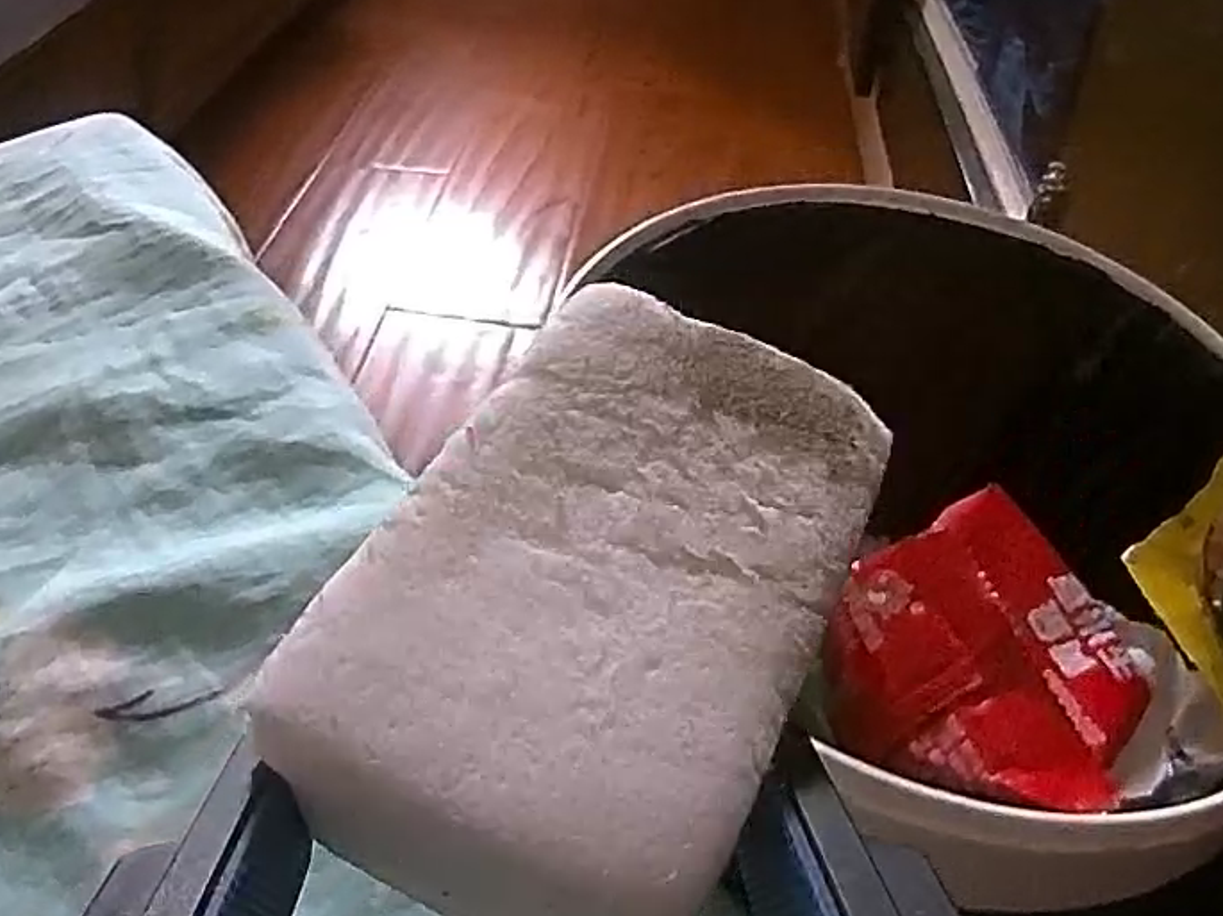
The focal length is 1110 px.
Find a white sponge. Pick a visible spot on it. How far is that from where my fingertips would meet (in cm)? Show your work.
Where the fingertips would meet: pixel (512, 761), depth: about 13.1 cm
White sponge: pixel (531, 704), depth: about 10.3 cm
Forward = object depth - fingertip depth = 10.3 - 13.1 = -2.8 cm
Right of the fingertips: about 0.2 cm
Down from the fingertips: about -1.3 cm
Total distance = sqrt(forward^2 + right^2 + down^2) = sqrt((-2.8)^2 + 0.2^2 + (-1.3)^2) = 3.1 cm
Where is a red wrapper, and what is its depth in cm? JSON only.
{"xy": [977, 672], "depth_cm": 18.7}
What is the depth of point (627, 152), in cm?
140.5
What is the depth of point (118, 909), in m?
0.085
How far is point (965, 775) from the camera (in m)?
0.177
